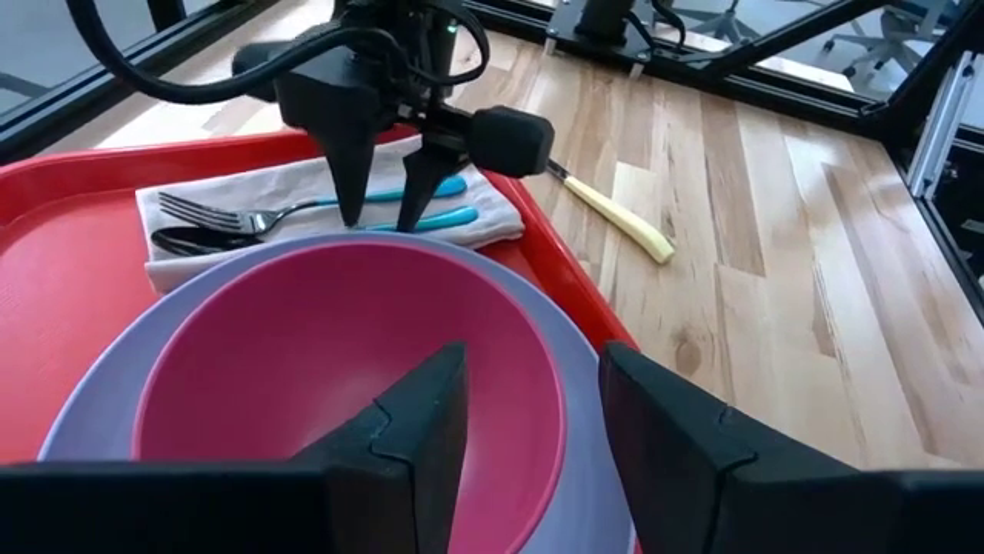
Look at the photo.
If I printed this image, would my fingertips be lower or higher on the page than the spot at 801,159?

lower

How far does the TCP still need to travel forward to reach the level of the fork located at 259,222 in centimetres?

22.9 cm

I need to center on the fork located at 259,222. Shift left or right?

left

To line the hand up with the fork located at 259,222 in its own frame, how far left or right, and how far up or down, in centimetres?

left 16.9 cm; down 2.0 cm

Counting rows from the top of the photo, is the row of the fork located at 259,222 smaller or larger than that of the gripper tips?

smaller

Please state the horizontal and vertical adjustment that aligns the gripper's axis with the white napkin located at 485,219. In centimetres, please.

left 1.8 cm; down 2.6 cm

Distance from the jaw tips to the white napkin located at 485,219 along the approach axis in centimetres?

26.3 cm

